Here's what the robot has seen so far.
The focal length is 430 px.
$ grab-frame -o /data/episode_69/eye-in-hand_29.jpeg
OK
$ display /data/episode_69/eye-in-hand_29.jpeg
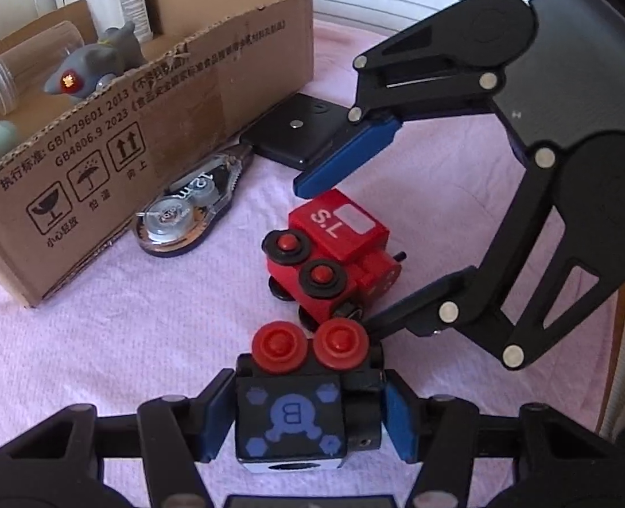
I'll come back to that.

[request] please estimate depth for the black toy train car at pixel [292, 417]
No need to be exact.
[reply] About 12 cm.
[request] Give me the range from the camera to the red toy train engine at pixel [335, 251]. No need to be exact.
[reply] About 17 cm.
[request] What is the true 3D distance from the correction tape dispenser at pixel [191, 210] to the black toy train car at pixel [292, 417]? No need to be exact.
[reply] About 12 cm.
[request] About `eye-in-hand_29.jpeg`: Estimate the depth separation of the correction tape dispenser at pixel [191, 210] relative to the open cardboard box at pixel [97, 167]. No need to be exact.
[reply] About 3 cm.
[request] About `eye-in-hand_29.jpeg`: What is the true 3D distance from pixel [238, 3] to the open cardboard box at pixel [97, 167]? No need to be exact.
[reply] About 19 cm.
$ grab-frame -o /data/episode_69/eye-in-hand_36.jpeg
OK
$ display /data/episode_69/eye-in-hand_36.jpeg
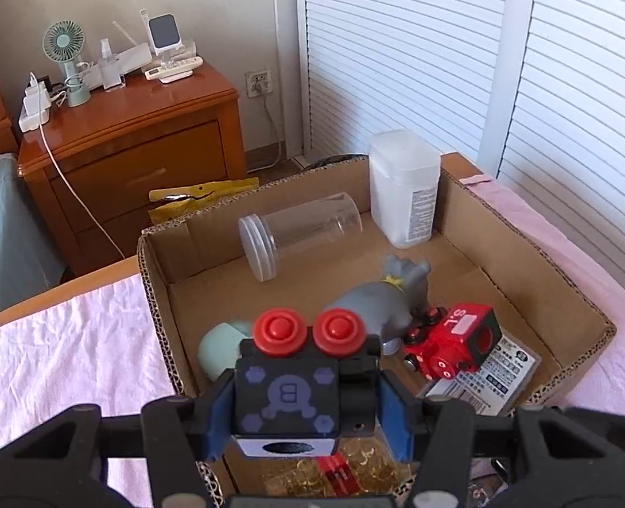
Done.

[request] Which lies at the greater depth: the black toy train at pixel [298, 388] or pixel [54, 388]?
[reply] Pixel [54, 388].
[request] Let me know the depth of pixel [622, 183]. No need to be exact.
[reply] About 46 cm.
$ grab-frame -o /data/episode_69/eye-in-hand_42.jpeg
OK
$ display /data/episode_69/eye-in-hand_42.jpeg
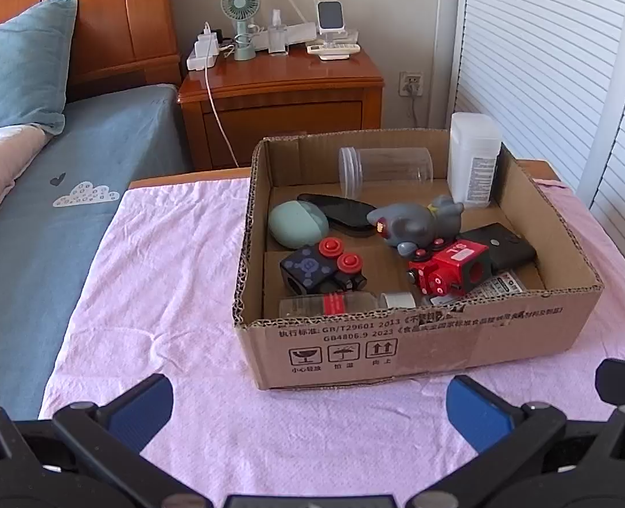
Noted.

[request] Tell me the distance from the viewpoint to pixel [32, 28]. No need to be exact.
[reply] About 79 cm.
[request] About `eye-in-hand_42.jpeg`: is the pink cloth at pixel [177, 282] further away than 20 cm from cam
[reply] Yes.
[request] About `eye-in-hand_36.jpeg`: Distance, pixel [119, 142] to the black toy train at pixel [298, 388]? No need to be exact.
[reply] About 78 cm.
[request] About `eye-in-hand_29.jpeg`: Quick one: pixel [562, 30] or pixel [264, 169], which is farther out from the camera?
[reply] Pixel [264, 169].
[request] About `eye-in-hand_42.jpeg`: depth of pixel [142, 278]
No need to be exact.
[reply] About 39 cm.
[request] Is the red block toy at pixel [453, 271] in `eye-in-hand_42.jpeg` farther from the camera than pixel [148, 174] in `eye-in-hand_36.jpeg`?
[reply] No.
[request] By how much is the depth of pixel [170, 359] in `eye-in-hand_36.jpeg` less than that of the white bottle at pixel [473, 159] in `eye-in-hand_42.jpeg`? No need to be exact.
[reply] 15 cm.
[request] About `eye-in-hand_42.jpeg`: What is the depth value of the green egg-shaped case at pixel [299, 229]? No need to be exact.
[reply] About 37 cm.
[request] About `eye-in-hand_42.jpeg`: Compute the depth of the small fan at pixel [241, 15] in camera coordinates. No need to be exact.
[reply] About 99 cm.
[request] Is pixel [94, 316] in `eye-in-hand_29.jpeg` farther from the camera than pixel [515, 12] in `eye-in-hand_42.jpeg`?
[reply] No.
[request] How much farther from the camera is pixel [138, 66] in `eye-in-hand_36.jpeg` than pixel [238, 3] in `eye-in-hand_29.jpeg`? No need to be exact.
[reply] 63 cm.
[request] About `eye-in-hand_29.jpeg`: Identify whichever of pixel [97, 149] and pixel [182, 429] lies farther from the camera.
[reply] Pixel [97, 149].
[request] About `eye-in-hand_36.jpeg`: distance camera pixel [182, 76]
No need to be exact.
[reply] About 89 cm.
